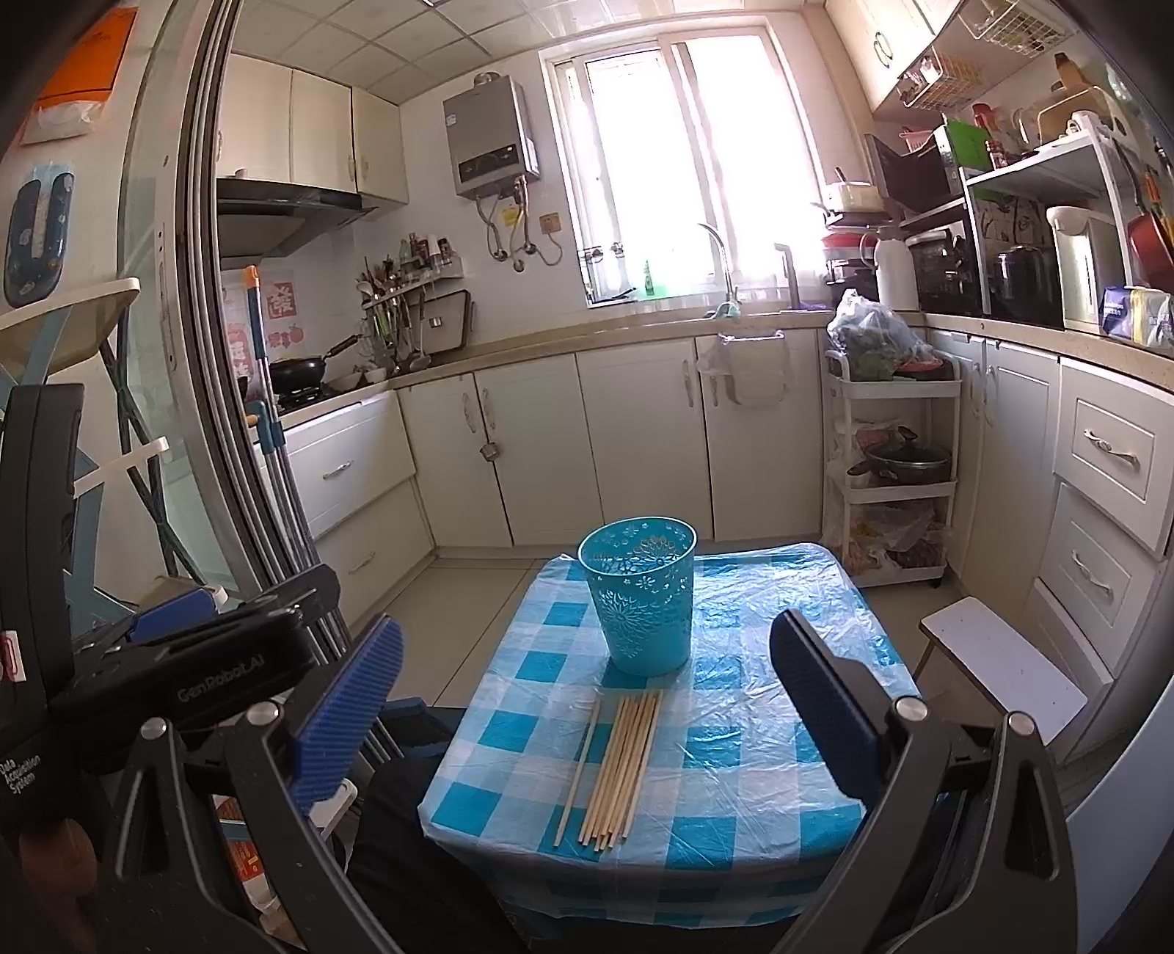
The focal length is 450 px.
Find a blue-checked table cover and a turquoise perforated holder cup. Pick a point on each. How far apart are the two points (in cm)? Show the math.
Blue-checked table cover: at (743, 820), depth ≈ 29.5 cm
Turquoise perforated holder cup: at (637, 621), depth ≈ 46.5 cm
Offset in the image plane ≈ 16.6 cm
Depth offset = 46.5 − 29.5 = 17.0 cm
Distance = √(offset in the image plane² + depth offset²) = √(16.6² + 17.0²) = 23.8 cm
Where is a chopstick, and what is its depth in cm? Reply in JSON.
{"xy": [596, 697], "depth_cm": 48.6}
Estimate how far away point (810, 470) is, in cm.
128.4
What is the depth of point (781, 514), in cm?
136.8
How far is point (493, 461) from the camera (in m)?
1.579
